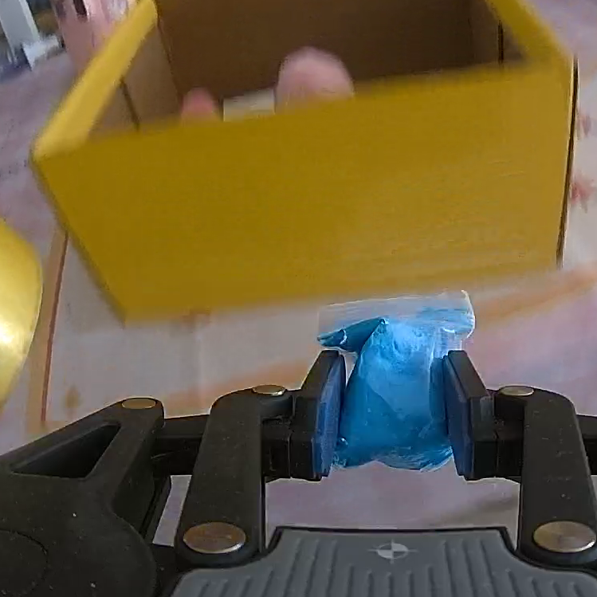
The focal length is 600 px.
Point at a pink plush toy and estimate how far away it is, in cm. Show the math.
Position in the image: (310, 73)
Endpoints: (278, 78), (345, 69)
Size in pixels = √((345 - 278)² + (78 - 69)²) = 68 px
Real size ≈ 3.8 cm
Depth = focal length · real size / size in pixels = 600 · 3.8 / 68 = 33.5 cm
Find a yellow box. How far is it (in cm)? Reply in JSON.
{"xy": [434, 178], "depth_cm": 25.4}
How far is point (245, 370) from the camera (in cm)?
27.6
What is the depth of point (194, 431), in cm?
9.2
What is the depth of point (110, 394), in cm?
27.0
